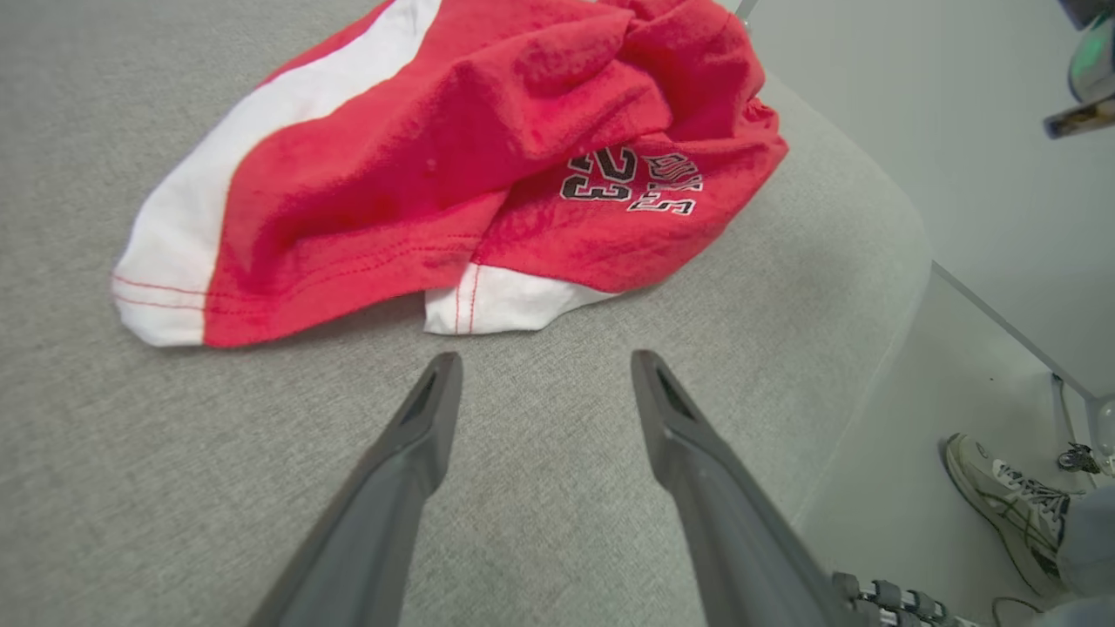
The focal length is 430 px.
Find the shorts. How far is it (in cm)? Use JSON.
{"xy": [454, 148], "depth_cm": 14.0}
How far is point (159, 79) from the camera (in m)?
0.178
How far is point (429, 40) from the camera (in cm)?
18.2
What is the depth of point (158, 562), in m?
0.101
